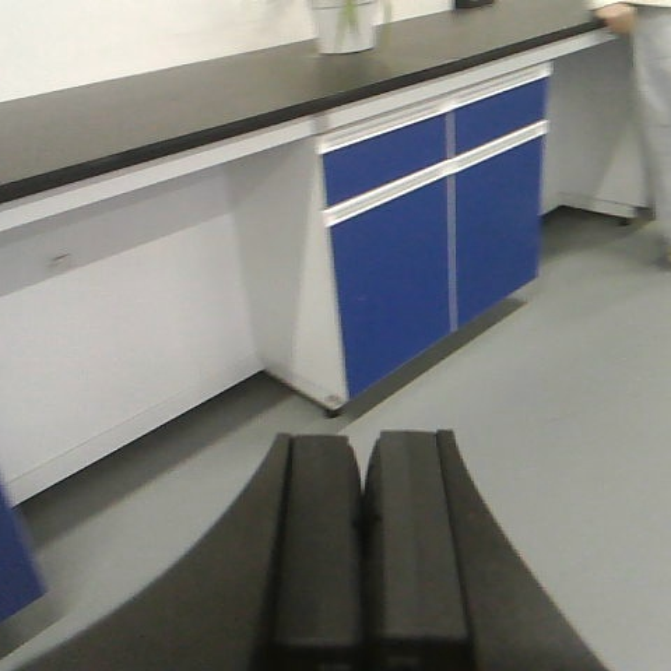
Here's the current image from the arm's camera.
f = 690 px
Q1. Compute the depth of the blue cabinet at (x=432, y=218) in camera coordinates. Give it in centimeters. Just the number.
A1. 160.2

